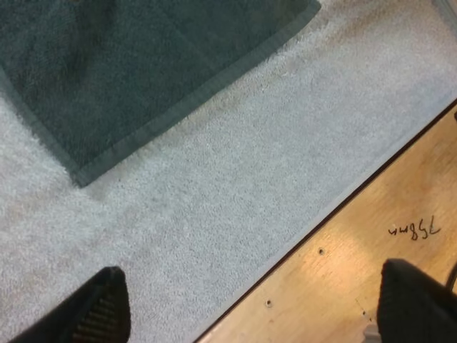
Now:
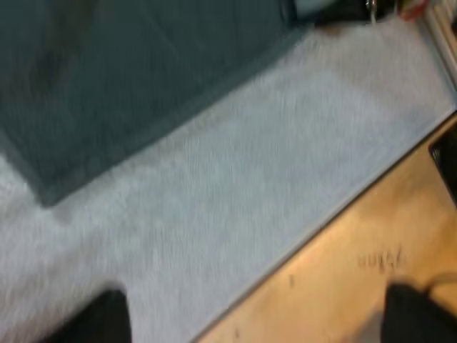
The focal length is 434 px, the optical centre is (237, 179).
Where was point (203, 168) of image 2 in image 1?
[224, 145]
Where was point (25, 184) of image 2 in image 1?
[63, 166]
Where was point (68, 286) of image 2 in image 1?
[109, 256]
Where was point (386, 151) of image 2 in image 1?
[410, 120]
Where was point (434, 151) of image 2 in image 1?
out of view
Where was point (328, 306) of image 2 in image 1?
[360, 272]
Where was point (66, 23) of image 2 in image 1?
[89, 24]
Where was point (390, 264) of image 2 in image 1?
[424, 230]
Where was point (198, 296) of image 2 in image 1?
[229, 263]
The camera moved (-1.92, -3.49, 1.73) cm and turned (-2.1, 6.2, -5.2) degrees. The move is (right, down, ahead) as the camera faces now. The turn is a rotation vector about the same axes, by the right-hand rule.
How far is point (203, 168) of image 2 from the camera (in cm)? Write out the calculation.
Same point in image 1: (224, 145)
Lens distortion: small
With the camera's turn undone = (224, 145) rotated by (2.1, -6.2, 5.2) degrees = (181, 125)
Shift in y = 125 - 168 = -43 px
Pixels from centre = 125 - 179 = -54 px
Depth = (focal length * move down - pixels from centre * move ahead) / shift = (434 * (-3.49) - (-54) * 1.73) / (-43) = (-1514.66 - (-93.42)) / (-43) = -1421.24 / (-43) = 33.1 cm
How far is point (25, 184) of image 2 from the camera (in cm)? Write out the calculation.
Same point in image 1: (63, 166)
Lens distortion: small
With the camera's turn undone = (63, 166) rotated by (2.1, -6.2, 5.2) degrees = (8, 130)
Shift in y = 130 - 184 = -54 px
Pixels from centre = 130 - 179 = -49 px
Depth = (focal length * move down - pixels from centre * move ahead) / shift = (434 * (-3.49) - (-49) * 1.73) / (-54) = (-1514.66 - (-84.77)) / (-54) = -1429.89 / (-54) = 26.5 cm
